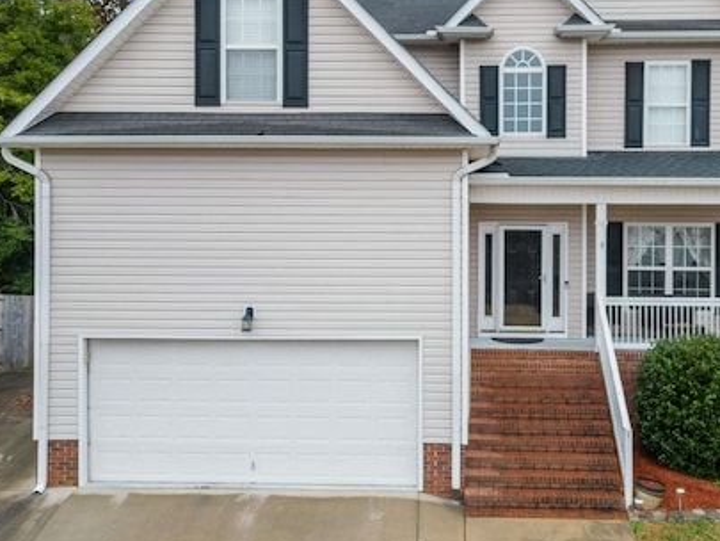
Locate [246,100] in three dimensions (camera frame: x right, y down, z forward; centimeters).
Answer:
(-160, -246, 844)

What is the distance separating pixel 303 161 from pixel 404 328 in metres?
2.66

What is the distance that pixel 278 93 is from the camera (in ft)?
27.3

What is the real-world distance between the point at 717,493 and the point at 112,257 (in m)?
8.60

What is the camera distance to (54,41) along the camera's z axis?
1459 centimetres

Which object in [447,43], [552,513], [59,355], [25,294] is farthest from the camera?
[25,294]

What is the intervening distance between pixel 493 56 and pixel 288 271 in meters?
5.33

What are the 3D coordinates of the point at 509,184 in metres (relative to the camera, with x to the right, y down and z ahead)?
(2.36, -1.36, 8.82)

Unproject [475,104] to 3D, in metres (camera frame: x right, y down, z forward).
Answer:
(2.09, -3.00, 10.03)

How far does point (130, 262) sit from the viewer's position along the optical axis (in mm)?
8463

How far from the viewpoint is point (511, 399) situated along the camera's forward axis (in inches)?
342

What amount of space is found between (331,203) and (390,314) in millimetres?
1703

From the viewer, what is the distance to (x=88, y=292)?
28.1 ft

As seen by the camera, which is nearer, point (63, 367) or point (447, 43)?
point (63, 367)

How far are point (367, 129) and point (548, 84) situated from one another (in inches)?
162

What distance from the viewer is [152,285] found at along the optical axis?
8467mm

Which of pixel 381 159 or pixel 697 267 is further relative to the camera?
pixel 697 267

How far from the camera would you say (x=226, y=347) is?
8542mm

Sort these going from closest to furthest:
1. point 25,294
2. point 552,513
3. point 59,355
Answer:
point 552,513 → point 59,355 → point 25,294

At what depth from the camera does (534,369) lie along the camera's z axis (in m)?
9.23

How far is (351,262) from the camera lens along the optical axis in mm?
8038

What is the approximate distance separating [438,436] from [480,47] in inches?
260

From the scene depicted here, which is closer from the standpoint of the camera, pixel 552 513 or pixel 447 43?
pixel 552 513
